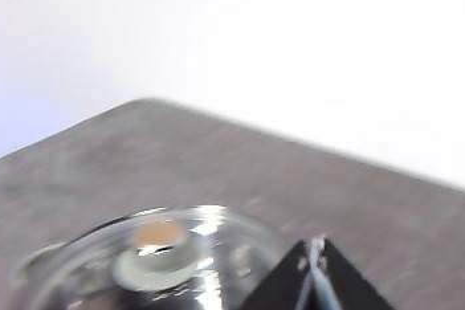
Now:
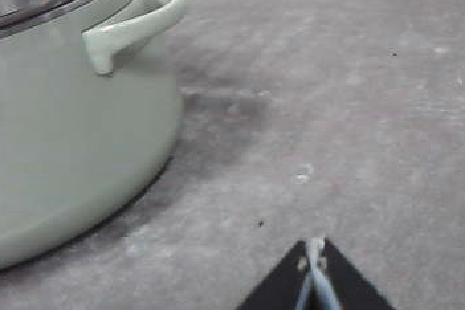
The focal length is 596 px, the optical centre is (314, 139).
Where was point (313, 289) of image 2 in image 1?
on the gripper
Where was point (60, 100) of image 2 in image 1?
out of view
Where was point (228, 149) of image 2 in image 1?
out of view
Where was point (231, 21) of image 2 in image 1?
[354, 241]
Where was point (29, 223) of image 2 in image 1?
out of view
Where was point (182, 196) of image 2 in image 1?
out of view
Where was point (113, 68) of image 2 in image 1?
out of view
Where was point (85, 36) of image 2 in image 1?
out of view
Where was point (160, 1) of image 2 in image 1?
out of view
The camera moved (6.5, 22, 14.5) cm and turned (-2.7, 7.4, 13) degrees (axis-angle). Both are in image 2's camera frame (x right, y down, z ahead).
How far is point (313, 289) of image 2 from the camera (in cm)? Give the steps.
In image 1: it moves with the camera, so can't triangulate
Estimated depth ≈ 11.1 cm
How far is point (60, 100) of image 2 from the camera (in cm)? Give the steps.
In image 1: out of view, so can't triangulate
Estimated depth ≈ 30.0 cm
